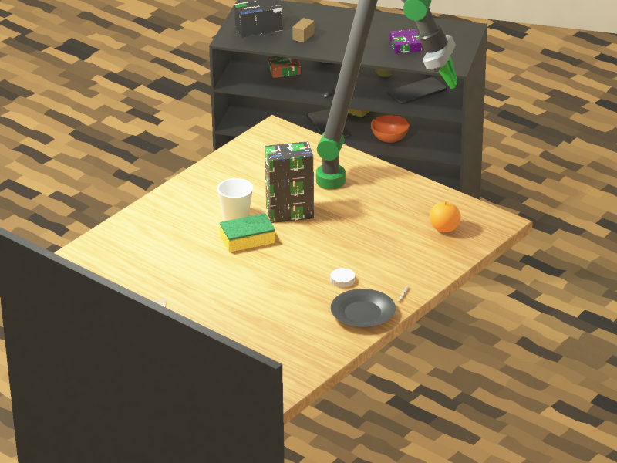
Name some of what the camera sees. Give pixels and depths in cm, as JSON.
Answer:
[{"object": "cup", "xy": [235, 198], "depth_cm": 490.0}, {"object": "sponge", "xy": [247, 232], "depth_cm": 485.9}]

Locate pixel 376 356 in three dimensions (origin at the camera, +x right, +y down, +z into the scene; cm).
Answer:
(19.0, 34.9, 601.9)

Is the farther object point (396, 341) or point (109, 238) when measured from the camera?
point (396, 341)

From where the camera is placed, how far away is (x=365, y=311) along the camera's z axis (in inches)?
183.68

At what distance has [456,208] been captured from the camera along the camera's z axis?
4.903 meters

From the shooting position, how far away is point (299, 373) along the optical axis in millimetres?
4493

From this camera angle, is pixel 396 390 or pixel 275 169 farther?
pixel 396 390

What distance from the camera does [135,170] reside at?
6837 mm

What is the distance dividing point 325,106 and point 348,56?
144.1cm

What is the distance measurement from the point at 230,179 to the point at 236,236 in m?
0.175

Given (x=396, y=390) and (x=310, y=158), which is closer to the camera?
(x=310, y=158)

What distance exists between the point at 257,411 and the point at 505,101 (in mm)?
3008

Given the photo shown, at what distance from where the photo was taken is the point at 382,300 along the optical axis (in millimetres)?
4686

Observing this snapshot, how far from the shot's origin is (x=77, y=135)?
23.030 ft

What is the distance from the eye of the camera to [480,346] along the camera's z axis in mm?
6054

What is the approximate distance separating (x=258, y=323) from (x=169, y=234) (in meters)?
0.403

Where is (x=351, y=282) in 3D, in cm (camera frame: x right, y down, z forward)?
(9.4, 11.1, 474.8)

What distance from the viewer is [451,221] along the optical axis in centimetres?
488.6
